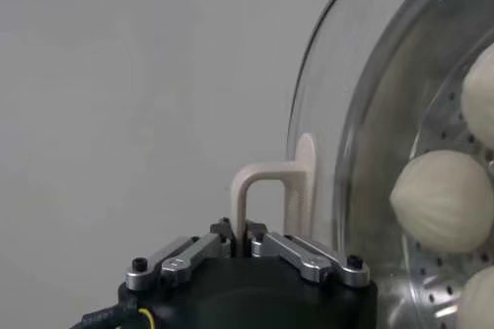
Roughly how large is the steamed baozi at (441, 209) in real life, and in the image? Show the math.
True span: about 7.5 cm
Edge pixels: (424, 245), (469, 155)
Apparent span = sqrt((469 - 424)^2 + (245 - 155)^2) = 101 px
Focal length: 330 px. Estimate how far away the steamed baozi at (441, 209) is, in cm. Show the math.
Depth = focal length * true span / apparent span = 330 * 7.5 / 101 = 24.5 cm
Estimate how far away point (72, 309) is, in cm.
54.2
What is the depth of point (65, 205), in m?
0.53
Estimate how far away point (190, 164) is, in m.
0.53
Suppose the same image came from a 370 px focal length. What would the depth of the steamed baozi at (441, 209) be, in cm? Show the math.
Depth = focal length * true span / apparent span = 370 * 7.5 / 101 = 27.5 cm
